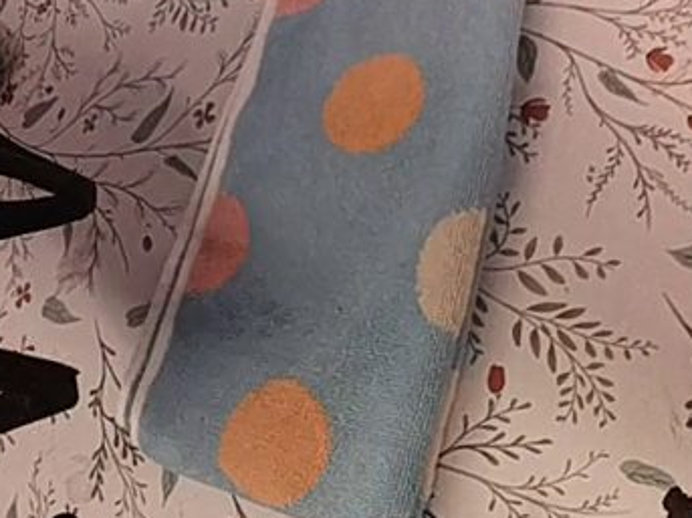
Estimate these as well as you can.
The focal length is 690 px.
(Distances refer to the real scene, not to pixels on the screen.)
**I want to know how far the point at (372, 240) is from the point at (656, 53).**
They're about 13.1cm apart.

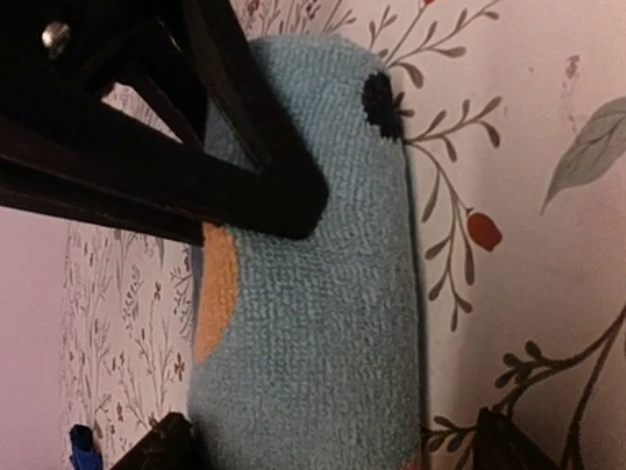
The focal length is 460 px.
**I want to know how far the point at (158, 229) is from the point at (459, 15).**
They're about 9.7cm apart.

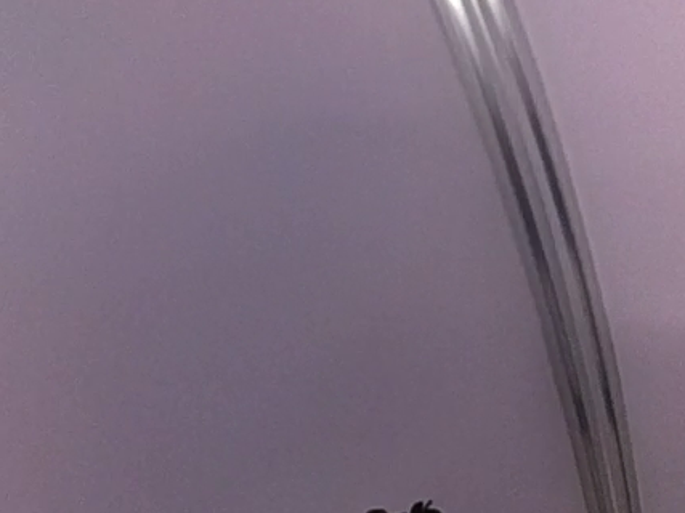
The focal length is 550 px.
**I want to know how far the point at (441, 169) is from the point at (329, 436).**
They're about 15.2cm apart.

